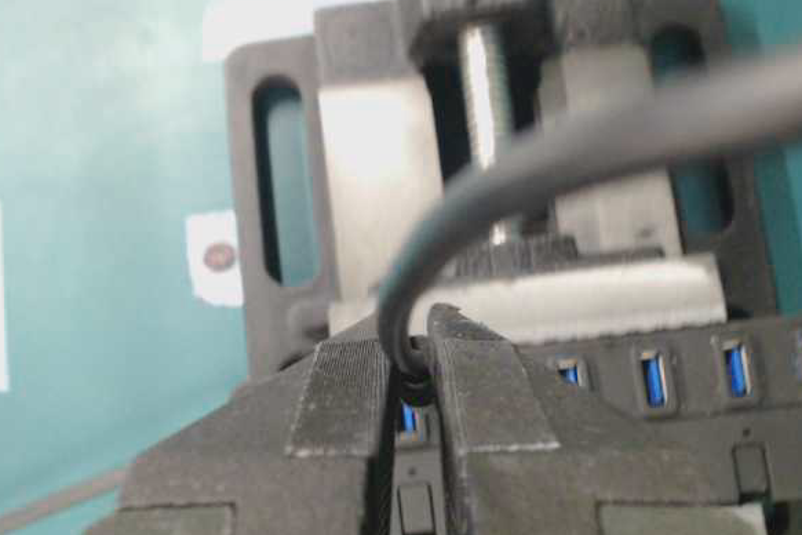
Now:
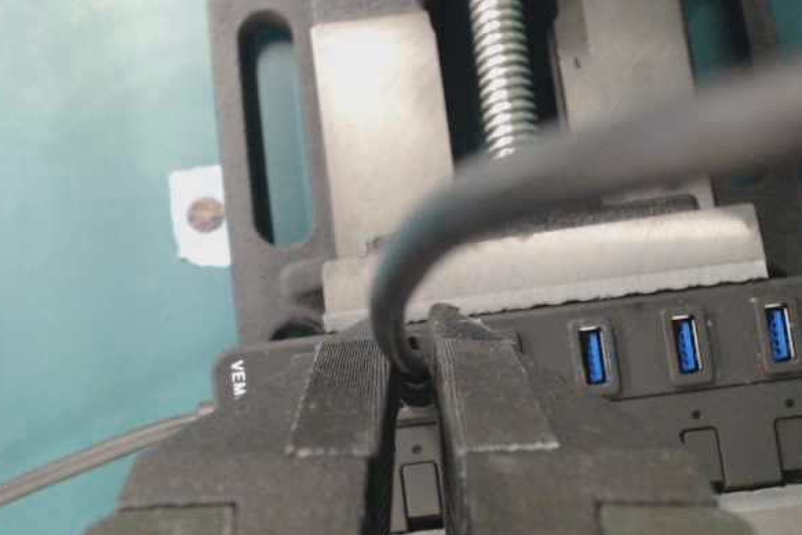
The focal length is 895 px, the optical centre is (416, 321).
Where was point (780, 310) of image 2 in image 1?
[737, 350]
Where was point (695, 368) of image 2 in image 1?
[661, 402]
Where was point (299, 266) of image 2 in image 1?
[306, 305]
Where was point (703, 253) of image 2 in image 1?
[669, 297]
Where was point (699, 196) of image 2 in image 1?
[666, 246]
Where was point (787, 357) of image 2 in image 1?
[743, 392]
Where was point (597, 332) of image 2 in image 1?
[574, 369]
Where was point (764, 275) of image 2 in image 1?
[722, 319]
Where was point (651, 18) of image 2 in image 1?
[625, 86]
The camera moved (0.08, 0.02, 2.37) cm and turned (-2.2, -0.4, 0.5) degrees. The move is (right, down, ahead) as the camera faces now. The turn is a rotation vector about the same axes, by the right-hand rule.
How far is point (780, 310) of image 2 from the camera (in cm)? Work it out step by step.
Same point in image 1: (737, 350)
Lens distortion: small
Corrected for the turn = (737, 350) rotated by (2.2, 0.4, -0.5) degrees = (744, 313)
Disparity in x = 744 - 780 = -36 px
Pixels from centre = 744 - 416 = 328 px
Depth = (focal length * move right - pixels from centre * move ahead) / disparity = (895 * 0.08 - 328 * 2.37) / (-36) = (71.6 - 777.36) / (-36) = -705.76 / (-36) = 19.6 cm
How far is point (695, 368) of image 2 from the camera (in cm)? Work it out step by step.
Same point in image 1: (661, 402)
Lens distortion: small
Corrected for the turn = (661, 402) rotated by (2.2, 0.4, -0.5) degrees = (668, 365)
Disparity in x = 668 - 695 = -27 px
Pixels from centre = 668 - 416 = 252 px
Depth = (focal length * move right - pixels from centre * move ahead) / disparity = (895 * 0.08 - 252 * 2.37) / (-27) = (71.6 - 597.24) / (-27) = -525.64 / (-27) = 19.5 cm
